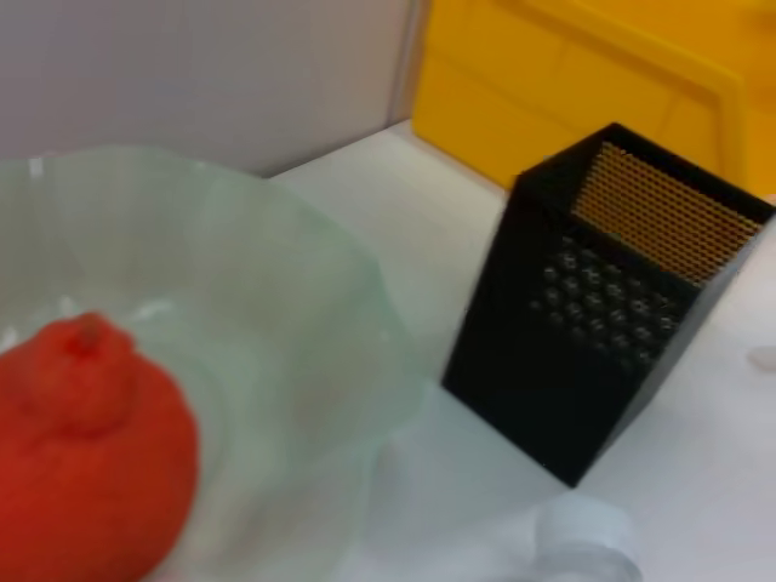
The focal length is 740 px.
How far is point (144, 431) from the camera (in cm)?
21.9
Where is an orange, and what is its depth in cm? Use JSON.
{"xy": [85, 450], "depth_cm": 20.2}
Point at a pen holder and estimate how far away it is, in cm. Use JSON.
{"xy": [606, 304], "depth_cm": 24.6}
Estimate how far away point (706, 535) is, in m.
0.288
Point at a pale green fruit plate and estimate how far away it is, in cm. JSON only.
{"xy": [304, 315], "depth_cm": 30.3}
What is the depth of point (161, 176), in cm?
31.7
